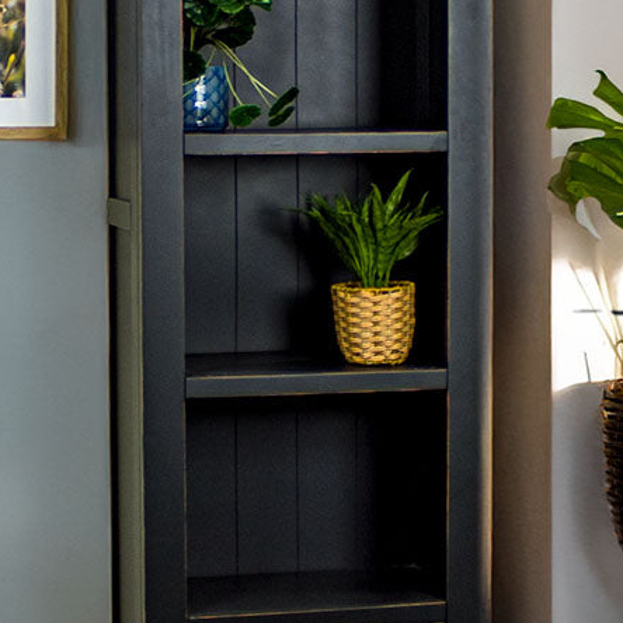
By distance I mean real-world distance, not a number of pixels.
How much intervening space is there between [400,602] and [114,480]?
58cm

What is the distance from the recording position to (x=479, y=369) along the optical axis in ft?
11.1

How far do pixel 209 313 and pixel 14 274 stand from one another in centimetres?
39

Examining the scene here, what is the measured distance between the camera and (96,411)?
12.2ft

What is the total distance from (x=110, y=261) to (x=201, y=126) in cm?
35

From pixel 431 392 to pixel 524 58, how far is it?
2.14ft

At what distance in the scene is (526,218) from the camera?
3560 mm

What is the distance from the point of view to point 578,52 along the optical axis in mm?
3480

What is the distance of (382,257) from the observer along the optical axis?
3388 mm

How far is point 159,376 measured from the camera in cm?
323

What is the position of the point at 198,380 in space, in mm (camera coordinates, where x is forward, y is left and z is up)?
(3260, 194, -119)

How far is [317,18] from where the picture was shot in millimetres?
3579

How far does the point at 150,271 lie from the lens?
127 inches

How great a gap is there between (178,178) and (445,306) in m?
0.54

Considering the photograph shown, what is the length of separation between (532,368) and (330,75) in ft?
2.22

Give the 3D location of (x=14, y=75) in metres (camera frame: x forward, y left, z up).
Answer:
(3.59, 0.56, 0.45)

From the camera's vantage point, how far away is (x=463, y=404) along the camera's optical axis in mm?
3365

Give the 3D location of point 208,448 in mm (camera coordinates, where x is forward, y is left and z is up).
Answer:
(3590, 195, -258)
